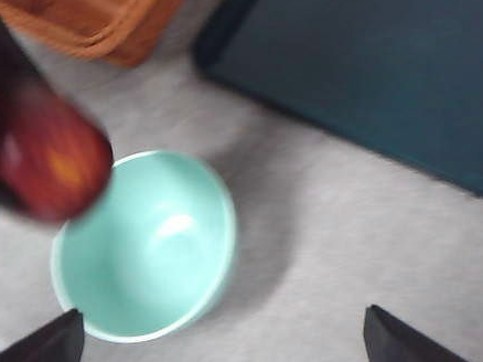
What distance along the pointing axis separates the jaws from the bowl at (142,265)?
20.8 cm
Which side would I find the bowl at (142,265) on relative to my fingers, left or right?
left
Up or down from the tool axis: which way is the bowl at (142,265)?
down
